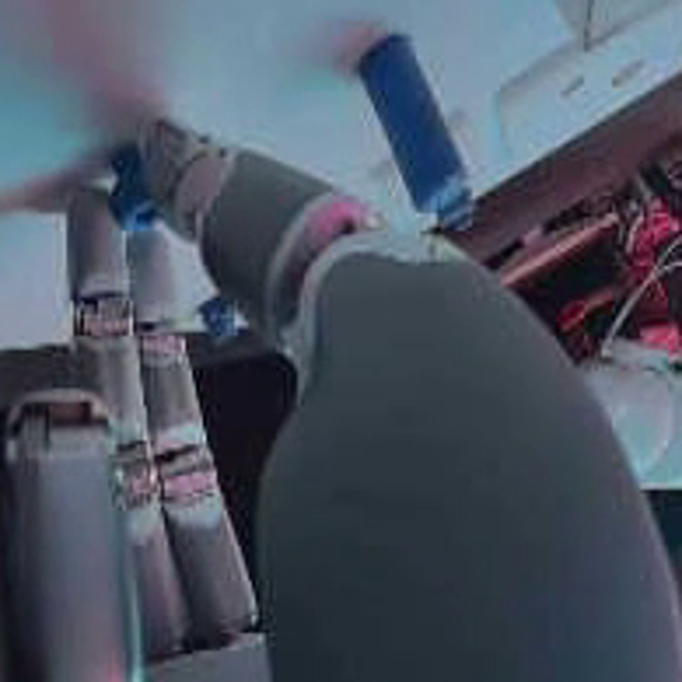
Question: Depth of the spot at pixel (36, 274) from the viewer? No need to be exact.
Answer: about 140 millimeters

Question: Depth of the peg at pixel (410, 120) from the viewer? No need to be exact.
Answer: about 120 millimeters

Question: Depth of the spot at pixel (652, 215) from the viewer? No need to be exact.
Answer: about 1224 millimeters

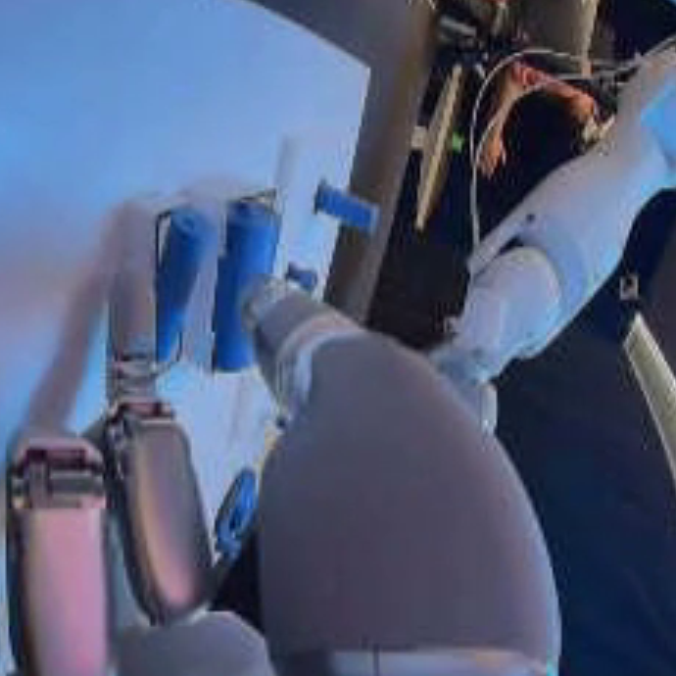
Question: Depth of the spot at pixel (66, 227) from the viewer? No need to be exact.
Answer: about 95 millimeters

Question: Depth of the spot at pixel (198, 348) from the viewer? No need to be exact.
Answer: about 170 millimeters

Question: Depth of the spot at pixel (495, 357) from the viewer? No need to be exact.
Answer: about 397 millimeters

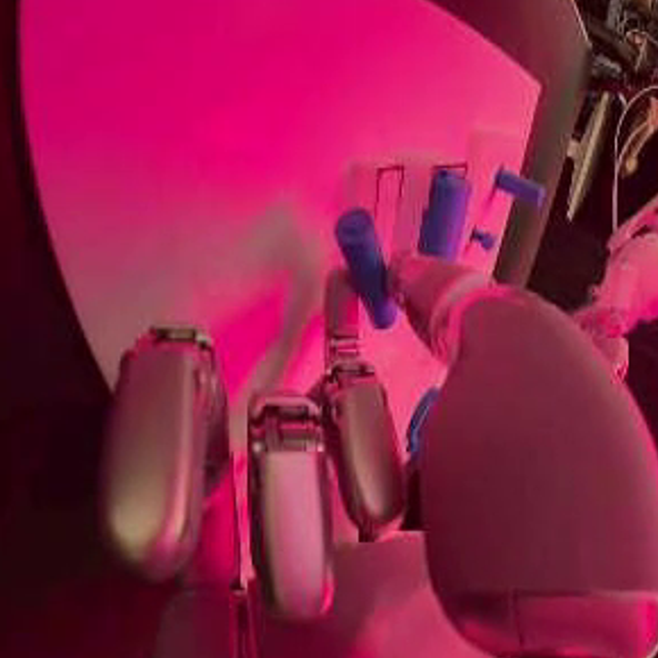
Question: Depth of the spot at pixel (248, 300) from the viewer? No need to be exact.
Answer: about 117 millimeters

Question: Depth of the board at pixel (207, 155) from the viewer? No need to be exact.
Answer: about 87 millimeters

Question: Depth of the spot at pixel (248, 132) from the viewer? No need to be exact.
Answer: about 92 millimeters

